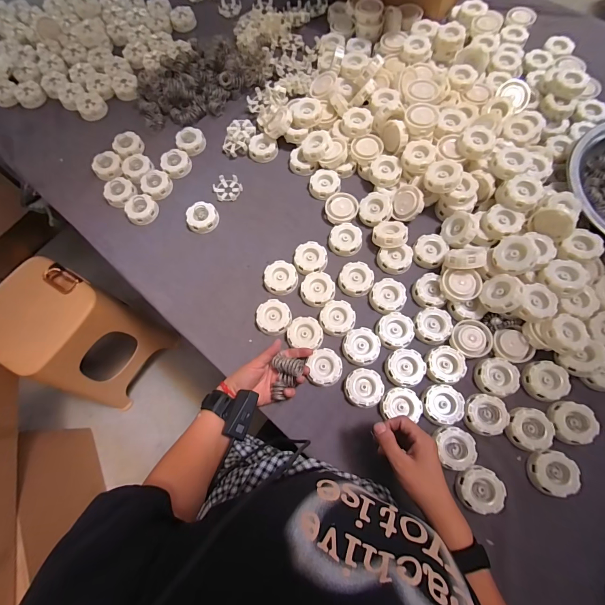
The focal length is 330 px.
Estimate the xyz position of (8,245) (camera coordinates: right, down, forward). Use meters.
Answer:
(-1.129, -0.214, 1.220)

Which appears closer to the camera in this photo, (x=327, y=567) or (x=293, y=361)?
(x=327, y=567)

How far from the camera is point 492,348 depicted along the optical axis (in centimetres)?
55.6

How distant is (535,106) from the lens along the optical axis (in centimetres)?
73.4

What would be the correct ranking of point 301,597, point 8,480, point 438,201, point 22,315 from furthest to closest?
point 22,315
point 8,480
point 438,201
point 301,597

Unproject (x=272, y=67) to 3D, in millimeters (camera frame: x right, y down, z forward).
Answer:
(-73, -543, 795)

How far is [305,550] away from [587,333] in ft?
1.807

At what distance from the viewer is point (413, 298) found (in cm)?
59.6

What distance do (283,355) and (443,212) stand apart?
41.1 centimetres

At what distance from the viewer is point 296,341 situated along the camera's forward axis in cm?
56.4

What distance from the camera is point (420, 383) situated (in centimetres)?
54.6

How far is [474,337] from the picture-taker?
21.81 inches

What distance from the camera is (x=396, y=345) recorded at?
1.811 feet

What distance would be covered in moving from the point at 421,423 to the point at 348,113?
61.0cm

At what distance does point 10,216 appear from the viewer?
1.160 m

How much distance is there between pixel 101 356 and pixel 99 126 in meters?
0.829

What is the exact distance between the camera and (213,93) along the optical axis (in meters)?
0.767

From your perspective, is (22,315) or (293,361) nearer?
(293,361)

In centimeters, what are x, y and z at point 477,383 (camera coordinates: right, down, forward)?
(28.7, 13.6, 54.1)

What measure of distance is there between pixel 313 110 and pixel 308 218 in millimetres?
230

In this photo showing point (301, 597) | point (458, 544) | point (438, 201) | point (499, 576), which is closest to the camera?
point (301, 597)

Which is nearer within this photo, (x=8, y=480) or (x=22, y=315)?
(x=8, y=480)

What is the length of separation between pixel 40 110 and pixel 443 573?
1153 mm
